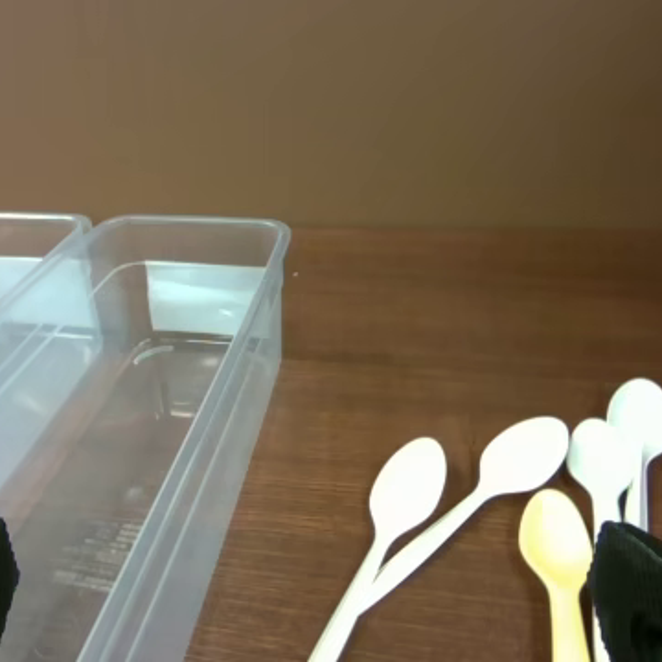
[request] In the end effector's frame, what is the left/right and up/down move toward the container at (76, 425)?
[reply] Left by 14.3 centimetres; down by 13.8 centimetres.
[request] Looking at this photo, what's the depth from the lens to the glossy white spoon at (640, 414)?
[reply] ~34.8 centimetres.
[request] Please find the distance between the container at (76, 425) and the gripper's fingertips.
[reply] ~31.2 centimetres.
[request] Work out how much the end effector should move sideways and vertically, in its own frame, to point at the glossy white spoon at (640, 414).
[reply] Right by 19.7 centimetres; down by 11.9 centimetres.
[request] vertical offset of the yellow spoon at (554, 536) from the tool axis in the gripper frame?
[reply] Down by 13.5 centimetres.
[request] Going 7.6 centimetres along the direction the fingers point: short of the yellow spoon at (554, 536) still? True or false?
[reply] True.
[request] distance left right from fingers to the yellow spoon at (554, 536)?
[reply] Right by 11.9 centimetres.
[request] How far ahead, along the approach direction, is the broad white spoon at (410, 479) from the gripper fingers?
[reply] ~18.1 centimetres.
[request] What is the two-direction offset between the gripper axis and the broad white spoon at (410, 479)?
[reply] Right by 5.6 centimetres; down by 13.0 centimetres.
